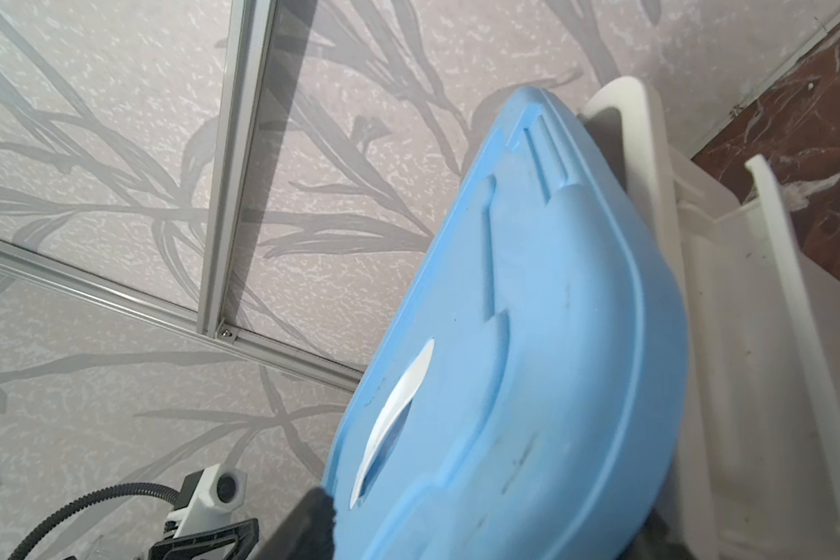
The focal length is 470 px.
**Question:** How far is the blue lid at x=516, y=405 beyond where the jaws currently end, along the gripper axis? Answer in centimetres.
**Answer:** 1.5 centimetres

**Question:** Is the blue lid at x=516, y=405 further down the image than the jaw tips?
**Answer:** no

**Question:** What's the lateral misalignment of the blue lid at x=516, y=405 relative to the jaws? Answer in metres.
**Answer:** 0.012 metres to the right

